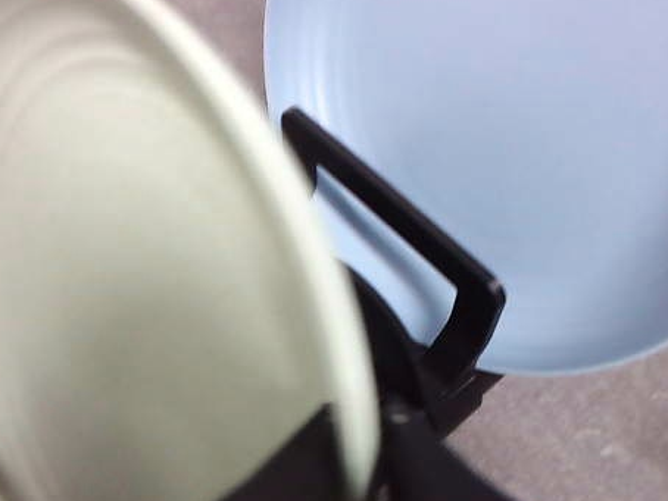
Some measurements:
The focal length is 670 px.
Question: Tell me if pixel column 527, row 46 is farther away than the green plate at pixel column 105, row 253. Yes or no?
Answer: Yes.

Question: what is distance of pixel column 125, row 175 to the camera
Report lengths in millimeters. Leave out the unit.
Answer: 163

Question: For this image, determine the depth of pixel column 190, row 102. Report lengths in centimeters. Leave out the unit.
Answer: 14.8

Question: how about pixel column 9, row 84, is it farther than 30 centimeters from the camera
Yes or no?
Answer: No.

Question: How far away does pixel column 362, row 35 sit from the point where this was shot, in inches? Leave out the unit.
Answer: 9.8

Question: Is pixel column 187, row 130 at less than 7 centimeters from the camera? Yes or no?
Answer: No.

